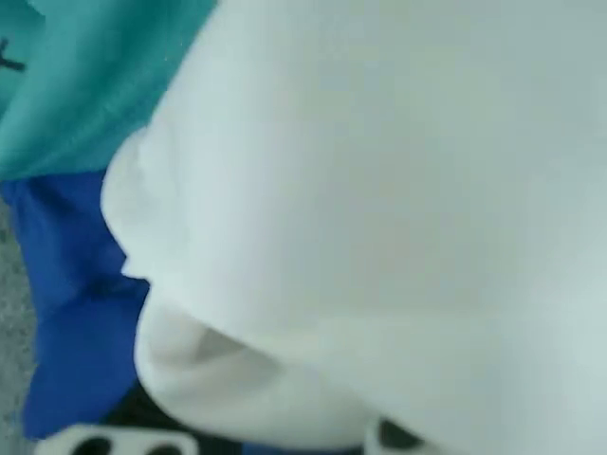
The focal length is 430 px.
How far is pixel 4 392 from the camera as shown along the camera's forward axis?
0.150 m

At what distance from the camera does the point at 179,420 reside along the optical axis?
111 millimetres

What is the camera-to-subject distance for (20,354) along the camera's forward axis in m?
0.150

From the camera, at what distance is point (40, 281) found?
19.3 cm
